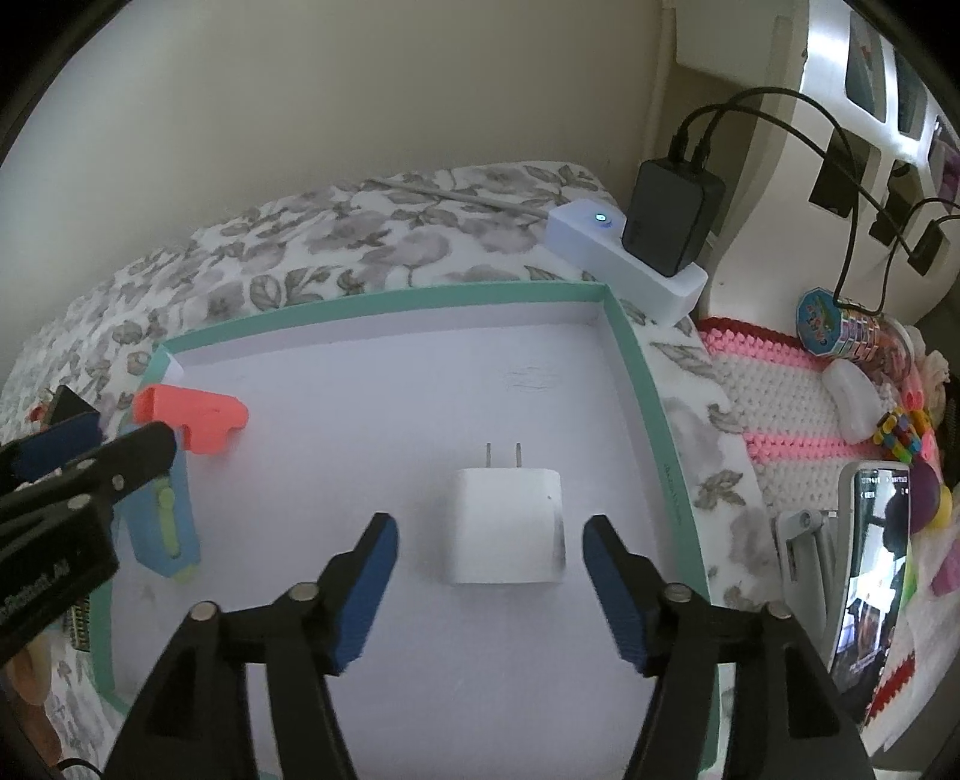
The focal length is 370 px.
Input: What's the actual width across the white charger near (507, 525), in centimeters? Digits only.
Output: 4.0
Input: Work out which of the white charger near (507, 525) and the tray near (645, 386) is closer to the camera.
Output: white charger
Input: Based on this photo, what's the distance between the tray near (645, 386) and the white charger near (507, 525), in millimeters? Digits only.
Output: 88
